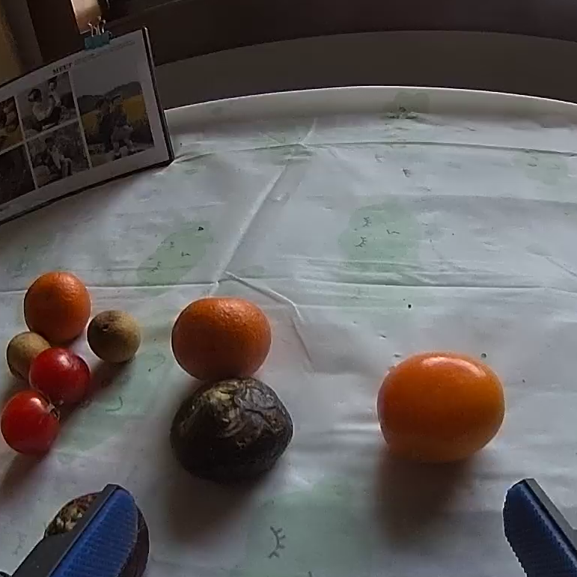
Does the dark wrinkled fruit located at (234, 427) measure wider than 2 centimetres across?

yes

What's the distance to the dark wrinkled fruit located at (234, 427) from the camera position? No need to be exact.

15 centimetres

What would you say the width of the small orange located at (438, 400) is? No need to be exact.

4 centimetres

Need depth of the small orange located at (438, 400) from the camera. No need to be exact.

14 centimetres

